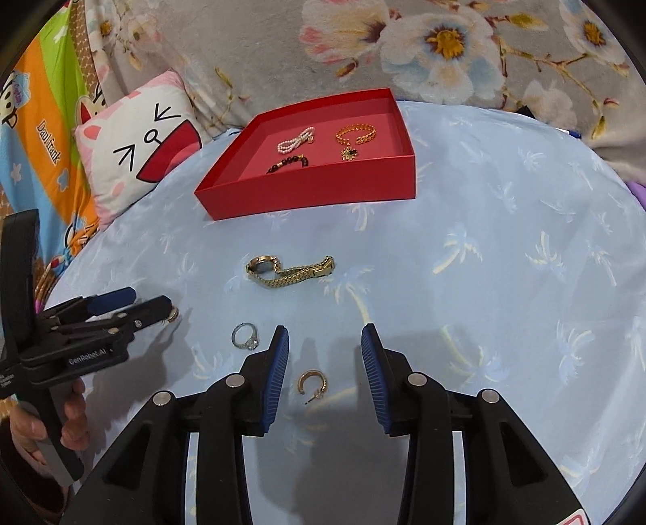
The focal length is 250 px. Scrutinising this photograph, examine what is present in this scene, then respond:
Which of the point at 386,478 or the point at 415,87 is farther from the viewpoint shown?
the point at 415,87

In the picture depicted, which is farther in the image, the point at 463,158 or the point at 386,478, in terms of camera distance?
the point at 463,158

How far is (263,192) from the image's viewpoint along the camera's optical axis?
243 mm

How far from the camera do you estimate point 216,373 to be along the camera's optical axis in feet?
0.501

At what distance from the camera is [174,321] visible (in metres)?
0.193

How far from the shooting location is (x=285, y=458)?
0.109 metres

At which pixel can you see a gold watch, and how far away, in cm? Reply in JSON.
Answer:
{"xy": [291, 271], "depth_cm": 19.0}

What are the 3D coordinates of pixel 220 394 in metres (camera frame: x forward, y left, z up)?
(0.069, 0.034, -0.040)

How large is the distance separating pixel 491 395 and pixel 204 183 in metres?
0.327

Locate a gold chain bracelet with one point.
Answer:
(357, 133)

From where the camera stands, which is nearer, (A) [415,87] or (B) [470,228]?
(B) [470,228]

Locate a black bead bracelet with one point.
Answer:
[288, 164]

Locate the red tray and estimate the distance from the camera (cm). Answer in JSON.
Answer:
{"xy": [315, 194], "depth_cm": 24.0}

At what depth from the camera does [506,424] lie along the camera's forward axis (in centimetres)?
5.0

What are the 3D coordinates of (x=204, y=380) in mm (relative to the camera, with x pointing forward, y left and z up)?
(151, 85, -77)

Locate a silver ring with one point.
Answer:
(245,337)

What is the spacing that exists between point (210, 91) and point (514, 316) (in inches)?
28.45

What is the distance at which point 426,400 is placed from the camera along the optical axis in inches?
2.59

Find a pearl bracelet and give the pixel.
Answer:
[295,140]

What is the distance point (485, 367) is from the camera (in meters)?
0.117

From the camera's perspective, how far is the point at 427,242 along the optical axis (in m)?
0.188

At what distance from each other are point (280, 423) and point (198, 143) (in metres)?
0.624

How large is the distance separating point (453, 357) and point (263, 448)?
122 millimetres
